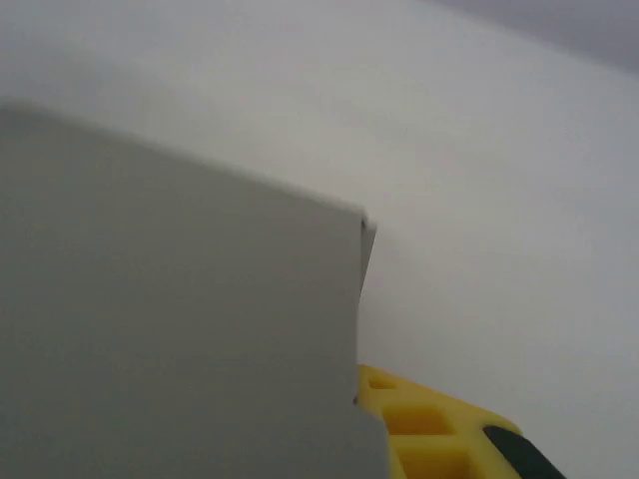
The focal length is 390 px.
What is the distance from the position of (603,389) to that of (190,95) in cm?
25.7

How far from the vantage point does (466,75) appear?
0.298 metres

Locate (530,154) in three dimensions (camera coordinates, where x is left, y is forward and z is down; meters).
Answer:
(-0.136, 0.252, -0.055)

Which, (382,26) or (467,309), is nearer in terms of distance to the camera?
(467,309)

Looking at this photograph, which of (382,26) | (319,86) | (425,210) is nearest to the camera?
(425,210)

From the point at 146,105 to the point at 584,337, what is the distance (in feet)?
0.839

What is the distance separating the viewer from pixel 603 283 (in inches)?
7.85

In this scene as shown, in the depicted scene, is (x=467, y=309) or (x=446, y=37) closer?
(x=467, y=309)

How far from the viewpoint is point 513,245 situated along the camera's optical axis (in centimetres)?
20.4

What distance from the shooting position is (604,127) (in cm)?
28.7

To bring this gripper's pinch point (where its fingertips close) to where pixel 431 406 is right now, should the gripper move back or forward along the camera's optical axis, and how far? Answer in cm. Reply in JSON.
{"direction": "back", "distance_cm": 2.2}

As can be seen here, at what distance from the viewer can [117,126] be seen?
0.676 feet

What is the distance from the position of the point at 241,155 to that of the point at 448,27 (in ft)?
0.824

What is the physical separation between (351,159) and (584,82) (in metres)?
0.245

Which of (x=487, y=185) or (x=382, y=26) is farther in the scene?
(x=382, y=26)

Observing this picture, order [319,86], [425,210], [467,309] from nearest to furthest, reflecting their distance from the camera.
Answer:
[467,309]
[425,210]
[319,86]

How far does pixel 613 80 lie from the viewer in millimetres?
336

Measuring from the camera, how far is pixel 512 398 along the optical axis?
0.156m

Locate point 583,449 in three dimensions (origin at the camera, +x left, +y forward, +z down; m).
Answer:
(-0.101, 0.149, 0.082)

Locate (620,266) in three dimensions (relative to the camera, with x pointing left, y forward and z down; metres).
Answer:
(-0.161, 0.208, 0.015)

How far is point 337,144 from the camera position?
0.743 feet

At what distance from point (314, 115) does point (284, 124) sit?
0.84 inches

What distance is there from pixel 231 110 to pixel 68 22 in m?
0.133

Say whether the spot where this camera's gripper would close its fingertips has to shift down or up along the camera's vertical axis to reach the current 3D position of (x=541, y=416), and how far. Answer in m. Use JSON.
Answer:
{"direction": "down", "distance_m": 0.035}

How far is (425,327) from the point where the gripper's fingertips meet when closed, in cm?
8.7

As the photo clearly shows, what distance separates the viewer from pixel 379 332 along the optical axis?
0.163 metres

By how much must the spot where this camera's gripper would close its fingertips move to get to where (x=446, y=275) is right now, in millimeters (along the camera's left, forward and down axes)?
(-59, 92, -18)
